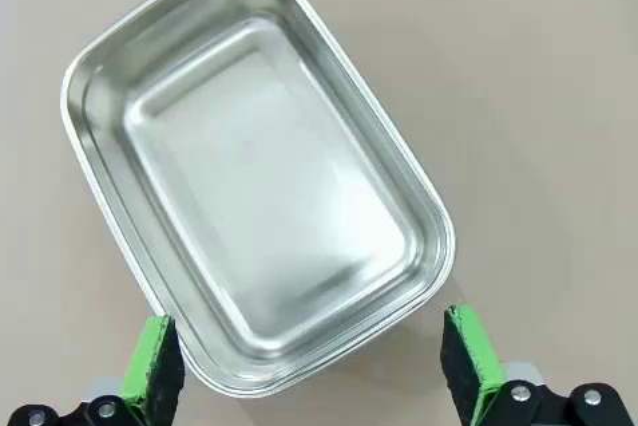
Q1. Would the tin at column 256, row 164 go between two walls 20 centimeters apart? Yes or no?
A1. Yes.

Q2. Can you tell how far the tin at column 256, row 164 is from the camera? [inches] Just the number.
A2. 10.0

